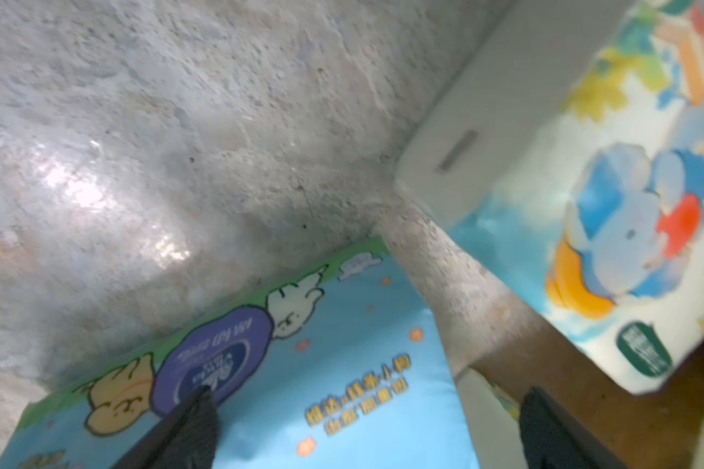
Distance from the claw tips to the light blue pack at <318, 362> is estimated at 2 cm.
